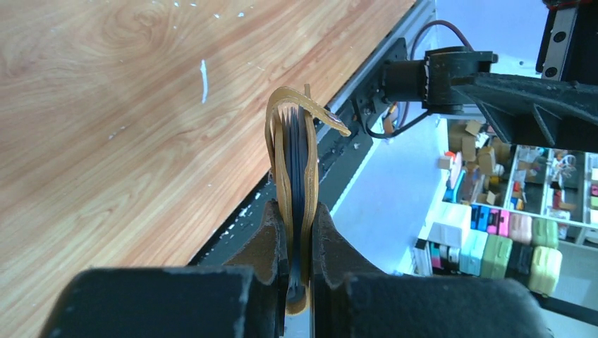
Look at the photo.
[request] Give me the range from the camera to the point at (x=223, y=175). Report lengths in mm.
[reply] ~272 mm
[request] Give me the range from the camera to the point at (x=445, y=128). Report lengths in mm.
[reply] ~864 mm
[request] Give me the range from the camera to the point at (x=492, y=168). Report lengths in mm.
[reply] ~4045 mm
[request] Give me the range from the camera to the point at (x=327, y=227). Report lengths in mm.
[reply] ~107 mm
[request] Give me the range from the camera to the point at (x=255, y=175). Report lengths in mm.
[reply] ~304 mm
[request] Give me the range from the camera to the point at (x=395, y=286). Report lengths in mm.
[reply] ~33 mm
